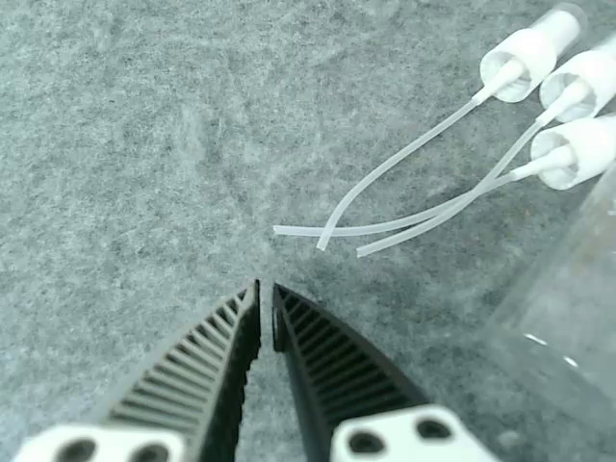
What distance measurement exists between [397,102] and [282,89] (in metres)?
0.049

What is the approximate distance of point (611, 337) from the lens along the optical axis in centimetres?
14.9

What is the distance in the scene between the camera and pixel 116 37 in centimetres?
19.7

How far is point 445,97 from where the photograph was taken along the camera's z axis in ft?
0.585

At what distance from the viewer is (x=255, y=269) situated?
16.6 cm

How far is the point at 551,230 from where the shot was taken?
0.161 meters

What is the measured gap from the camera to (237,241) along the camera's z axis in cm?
16.9

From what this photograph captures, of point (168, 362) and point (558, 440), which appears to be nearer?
point (168, 362)

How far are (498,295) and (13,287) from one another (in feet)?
0.604

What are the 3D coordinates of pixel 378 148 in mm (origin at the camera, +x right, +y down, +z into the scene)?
(29, -34, 174)

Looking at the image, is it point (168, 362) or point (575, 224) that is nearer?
point (168, 362)

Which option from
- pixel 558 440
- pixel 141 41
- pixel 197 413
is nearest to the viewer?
pixel 197 413

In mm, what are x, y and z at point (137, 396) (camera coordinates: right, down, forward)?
(-34, 33, 88)

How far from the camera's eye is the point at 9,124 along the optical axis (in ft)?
0.621

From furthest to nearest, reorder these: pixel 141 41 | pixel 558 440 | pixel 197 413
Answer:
pixel 141 41, pixel 558 440, pixel 197 413

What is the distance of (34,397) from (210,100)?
13.3cm

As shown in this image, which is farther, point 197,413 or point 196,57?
point 196,57

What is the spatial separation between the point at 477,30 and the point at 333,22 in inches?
2.43

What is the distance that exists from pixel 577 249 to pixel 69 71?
8.68 inches

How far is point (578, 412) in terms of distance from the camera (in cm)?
14.4

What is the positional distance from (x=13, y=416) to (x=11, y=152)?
10.7 cm

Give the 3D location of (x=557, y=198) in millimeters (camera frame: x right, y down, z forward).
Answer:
(94, -13, 164)

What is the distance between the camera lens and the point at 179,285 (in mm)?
166
